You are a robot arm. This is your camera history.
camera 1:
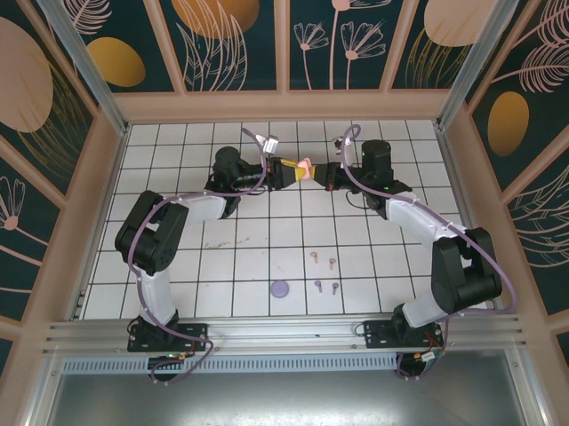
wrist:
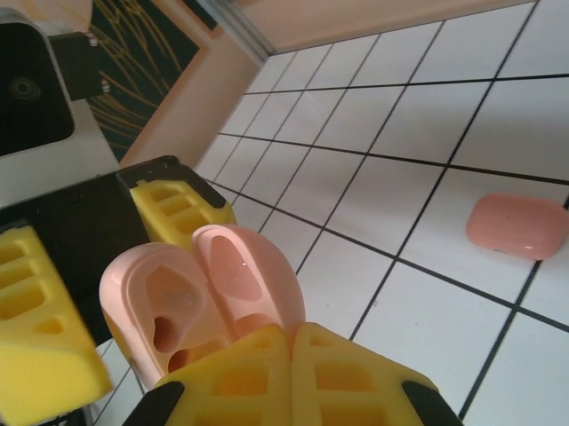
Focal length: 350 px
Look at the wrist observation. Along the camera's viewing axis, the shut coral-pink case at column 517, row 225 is 9.5 in out.
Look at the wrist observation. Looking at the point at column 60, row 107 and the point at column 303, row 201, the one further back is the point at column 303, row 201.
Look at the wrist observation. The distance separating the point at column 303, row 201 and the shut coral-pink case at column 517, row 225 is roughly 9.6 in.
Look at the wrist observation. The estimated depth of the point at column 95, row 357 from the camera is 3.3 in.
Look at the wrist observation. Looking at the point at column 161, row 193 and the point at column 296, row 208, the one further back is the point at column 296, row 208.
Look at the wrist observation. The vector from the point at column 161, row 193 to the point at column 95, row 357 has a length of 2.5 in.
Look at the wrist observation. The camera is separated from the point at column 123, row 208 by 5.5 in.
